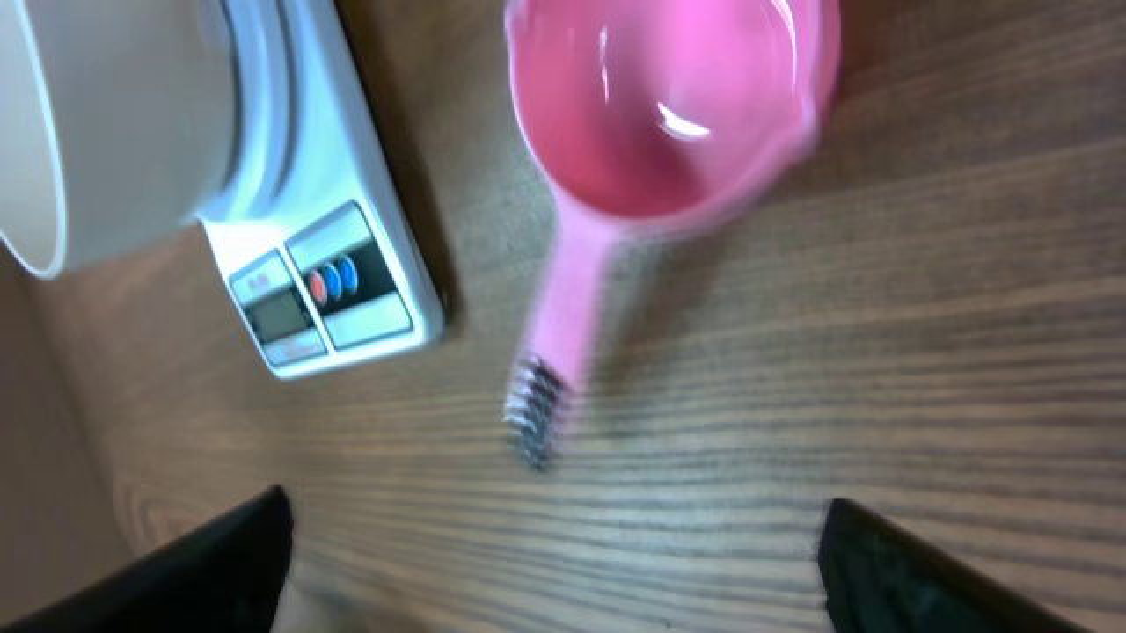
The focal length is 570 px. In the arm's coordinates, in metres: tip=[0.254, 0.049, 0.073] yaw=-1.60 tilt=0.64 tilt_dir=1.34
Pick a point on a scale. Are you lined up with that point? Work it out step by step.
Scale: pixel (322, 271)
Where the gripper would land if it went straight down: (736, 366)
Gap right in the picture ≈ -0.179 m
Gap up in the picture ≈ 0.005 m
Picture right, in the arm's axes = (cos(yaw), sin(yaw)) = (cos(-1.60), sin(-1.60)) = (-0.029, -1.000)
Picture up, in the arm's axes = (-sin(yaw), cos(yaw)) = (1.000, -0.029)
Move = gap right × picture right + gap up × picture up = -0.179 × (-0.029, -1.000) + 0.005 × (1.000, -0.029) = (0.010, 0.179) m
Target = tip + move = (0.254, 0.049) + (0.010, 0.179) = (0.264, 0.228) m
Distance to move = √(0.010² + 0.179²) = 0.179 m
Lined up (within 0.02 m)? 0.179 ≥ 0.02, so no
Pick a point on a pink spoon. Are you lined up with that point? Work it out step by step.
Pink spoon: pixel (671, 88)
Where the gripper would land if it went straight down: (736, 366)
Gap right in the picture ≈ -0.022 m
Gap up in the picture ≈ 0.073 m
Picture right, in the arm's axes = (cos(yaw), sin(yaw)) = (cos(-1.60), sin(-1.60)) = (-0.029, -1.000)
Picture up, in the arm's axes = (-sin(yaw), cos(yaw)) = (1.000, -0.029)
Move = gap right × picture right + gap up × picture up = -0.022 × (-0.029, -1.000) + 0.073 × (1.000, -0.029) = (0.074, 0.020) m
Target = tip + move = (0.254, 0.049) + (0.074, 0.020) = (0.328, 0.069) m
Distance to move = √(0.074² + 0.020²) = 0.077 m
Lined up (within 0.02 m)? 0.077 ≥ 0.02, so no
